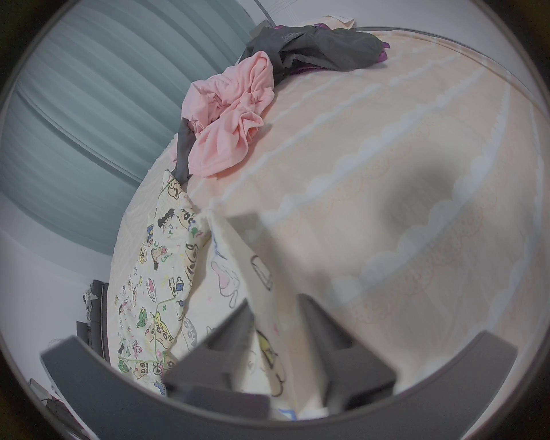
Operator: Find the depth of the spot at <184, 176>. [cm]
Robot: From where the picture was taken, the spot at <184, 176> is about 26.7 cm away.
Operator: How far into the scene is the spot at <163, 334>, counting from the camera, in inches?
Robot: In camera coordinates, the spot at <163, 334> has a depth of 5.1 in.
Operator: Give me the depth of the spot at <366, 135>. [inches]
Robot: Measured from the camera, the spot at <366, 135> is 4.4 in away.
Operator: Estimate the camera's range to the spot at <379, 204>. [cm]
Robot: The distance between the lens and the spot at <379, 204> is 8.8 cm.
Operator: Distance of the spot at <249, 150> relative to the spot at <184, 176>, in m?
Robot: Going straight from the spot at <184, 176> to the spot at <249, 150> covers 0.168 m.
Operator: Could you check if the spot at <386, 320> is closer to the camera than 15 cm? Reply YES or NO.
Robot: YES.
